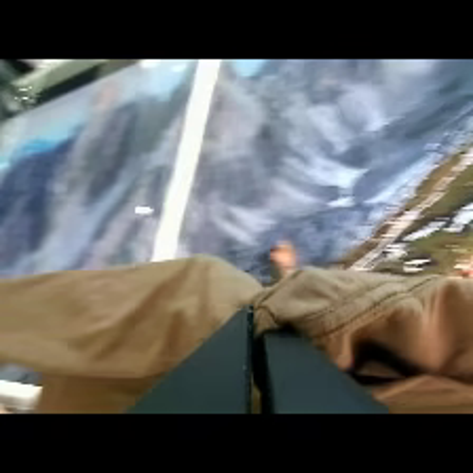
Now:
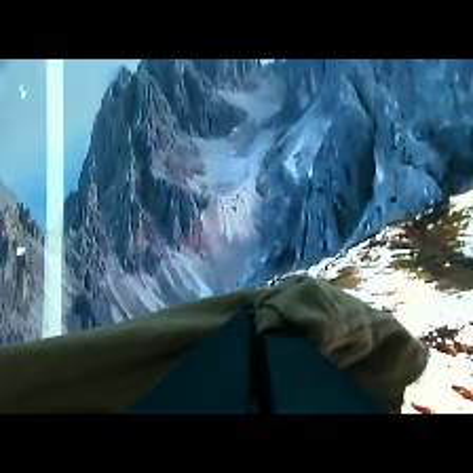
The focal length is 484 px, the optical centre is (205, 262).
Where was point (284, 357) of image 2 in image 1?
on the gripper
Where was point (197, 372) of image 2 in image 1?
on the gripper
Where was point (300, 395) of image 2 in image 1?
on the gripper
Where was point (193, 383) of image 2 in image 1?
on the gripper
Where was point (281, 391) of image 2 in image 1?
on the gripper
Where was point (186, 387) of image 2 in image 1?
on the gripper
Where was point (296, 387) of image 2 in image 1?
on the gripper
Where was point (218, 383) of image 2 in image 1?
on the gripper
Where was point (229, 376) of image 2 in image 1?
on the gripper
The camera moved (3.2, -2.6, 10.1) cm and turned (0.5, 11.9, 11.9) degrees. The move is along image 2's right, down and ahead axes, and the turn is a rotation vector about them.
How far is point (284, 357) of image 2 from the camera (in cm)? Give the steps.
Same point in image 1: it moves with the camera, so can't triangulate
Estimated depth ≈ 12.4 cm
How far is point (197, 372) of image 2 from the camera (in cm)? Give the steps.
Same point in image 1: it moves with the camera, so can't triangulate
Estimated depth ≈ 11.4 cm
